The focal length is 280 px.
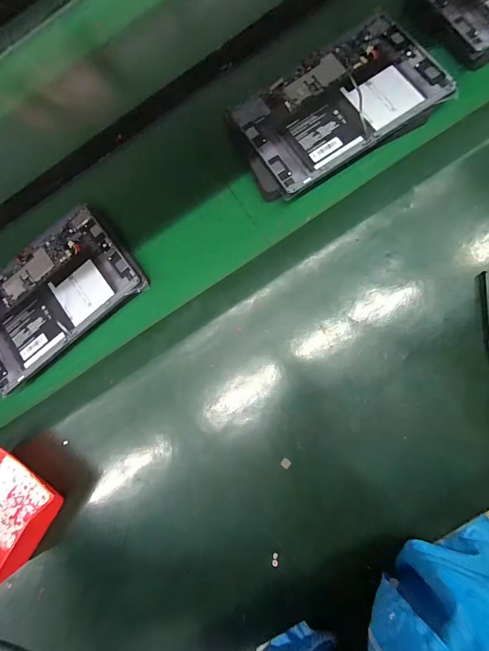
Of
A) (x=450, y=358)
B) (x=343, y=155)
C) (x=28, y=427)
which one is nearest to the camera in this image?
(x=450, y=358)

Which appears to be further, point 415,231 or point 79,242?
point 79,242

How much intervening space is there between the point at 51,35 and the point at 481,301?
3.558 ft

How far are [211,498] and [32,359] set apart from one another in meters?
0.316

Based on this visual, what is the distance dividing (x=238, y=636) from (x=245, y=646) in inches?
0.43

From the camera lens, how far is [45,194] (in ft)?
1.522

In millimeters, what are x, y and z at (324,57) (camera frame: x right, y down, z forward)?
(112, -378, 388)

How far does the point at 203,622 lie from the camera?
1.081 ft

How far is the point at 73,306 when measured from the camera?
39.2 centimetres

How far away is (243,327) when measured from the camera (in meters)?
0.369

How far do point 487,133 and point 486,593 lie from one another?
0.480 metres

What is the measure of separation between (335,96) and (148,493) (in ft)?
1.935

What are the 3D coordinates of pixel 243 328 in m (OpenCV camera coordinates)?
(-0.001, 0.004, 0.369)

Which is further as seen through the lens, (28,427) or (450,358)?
(28,427)

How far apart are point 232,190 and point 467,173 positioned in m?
0.306

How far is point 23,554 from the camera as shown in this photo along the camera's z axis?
1.104 feet

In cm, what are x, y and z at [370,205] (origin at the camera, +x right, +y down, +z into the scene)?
(16.6, -15.8, 36.3)

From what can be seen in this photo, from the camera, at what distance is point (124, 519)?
0.352 m

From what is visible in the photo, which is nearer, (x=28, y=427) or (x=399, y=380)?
(x=399, y=380)

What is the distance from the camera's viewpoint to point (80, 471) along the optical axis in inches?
14.79

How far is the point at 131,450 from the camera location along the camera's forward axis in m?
0.367

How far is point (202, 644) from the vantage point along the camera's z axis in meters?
0.324

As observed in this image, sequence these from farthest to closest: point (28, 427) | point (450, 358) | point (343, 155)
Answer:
point (28, 427), point (343, 155), point (450, 358)
